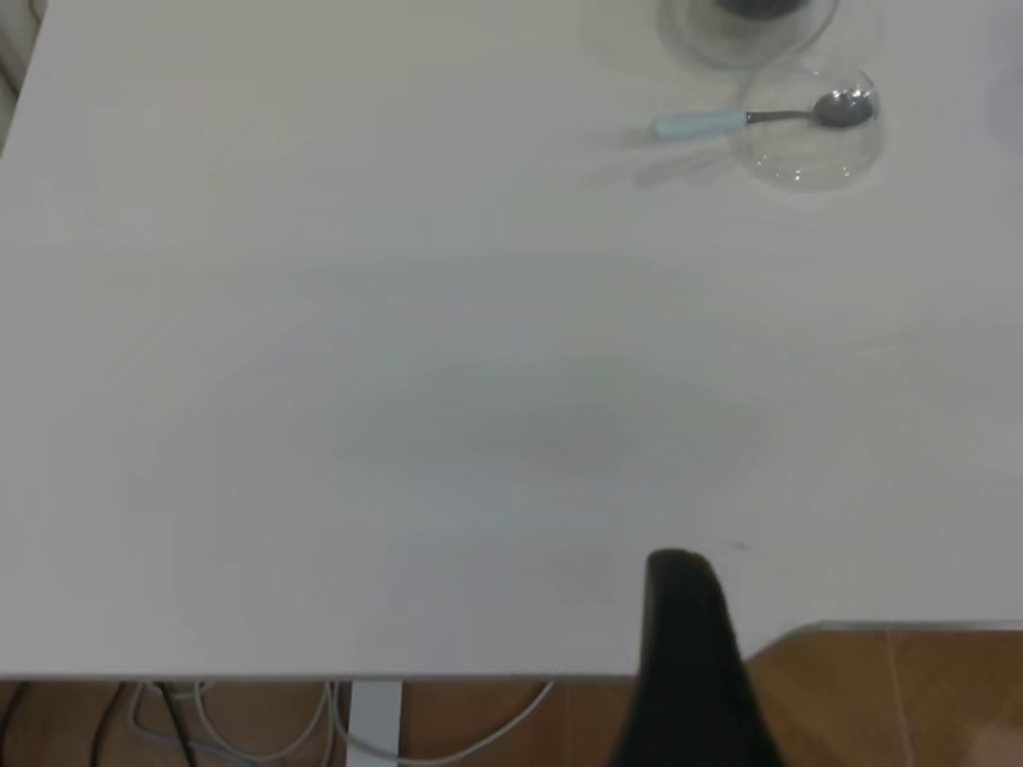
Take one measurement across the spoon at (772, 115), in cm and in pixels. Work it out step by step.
True size ~ 13.3 cm
Edge pixels: (651, 126), (875, 106)
Size in the image = sqrt((875 - 651)**2 + (126 - 106)**2) = 225 px
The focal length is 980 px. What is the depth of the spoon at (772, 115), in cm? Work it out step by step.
Distance from the camera = focal length * true size / size in the image = 980 * 13.3 / 225 = 57.9 cm
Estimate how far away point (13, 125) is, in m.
0.591
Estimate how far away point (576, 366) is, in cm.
51.9
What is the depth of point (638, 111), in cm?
58.6
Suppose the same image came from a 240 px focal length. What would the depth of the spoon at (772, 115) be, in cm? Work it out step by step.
Distance from the camera = focal length * true size / size in the image = 240 * 13.3 / 225 = 14.2 cm
